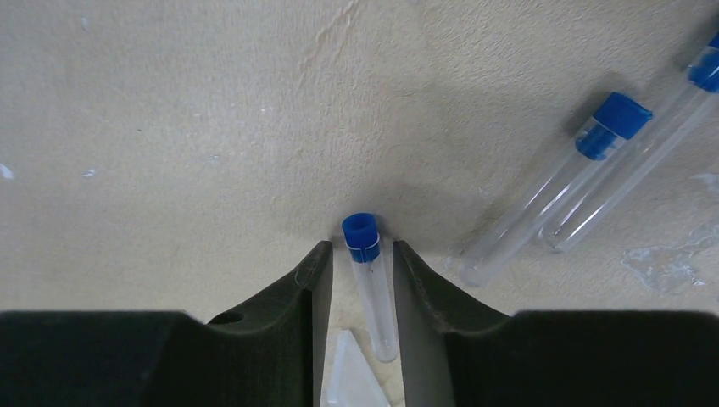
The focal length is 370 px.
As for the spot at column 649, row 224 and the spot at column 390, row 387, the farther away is the spot at column 390, row 387.
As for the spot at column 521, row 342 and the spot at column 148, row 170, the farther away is the spot at column 148, row 170.
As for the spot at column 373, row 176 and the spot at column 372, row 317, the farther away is the spot at column 372, row 317.
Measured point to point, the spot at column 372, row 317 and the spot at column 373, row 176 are 7 cm apart.
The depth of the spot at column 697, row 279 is 15 cm.
